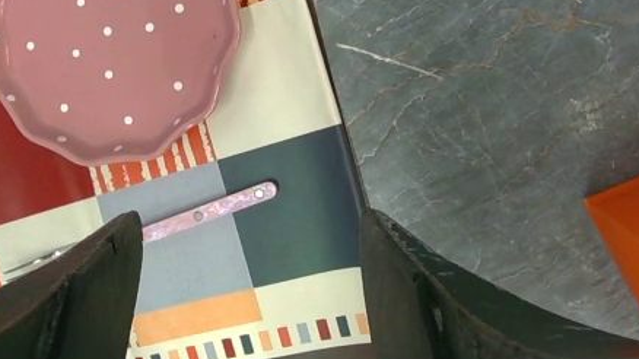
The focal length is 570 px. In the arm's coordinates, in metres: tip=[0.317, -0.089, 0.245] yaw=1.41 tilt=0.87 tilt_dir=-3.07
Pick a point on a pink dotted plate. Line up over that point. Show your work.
Pink dotted plate: pixel (107, 9)
Going straight down, the gripper lands at: (349, 163)
Error right in the picture ≈ -0.165 m
Error up in the picture ≈ 0.106 m
Picture right, in the arm's axes = (cos(yaw), sin(yaw)) = (cos(1.41), sin(1.41)) = (0.160, 0.987)
Picture up, in the arm's axes = (-sin(yaw), cos(yaw)) = (-0.987, 0.160)
Move = error right × picture right + error up × picture up = -0.165 × (0.160, 0.987) + 0.106 × (-0.987, 0.160) = (-0.131, -0.146) m
New position = tip + move = (0.317, -0.089) + (-0.131, -0.146) = (0.186, -0.235) m
Distance to move = √((-0.131)² + (-0.146)²) = 0.196 m
Lined up before the move (within 0.02 m)? 0.196 ≥ 0.02, so no
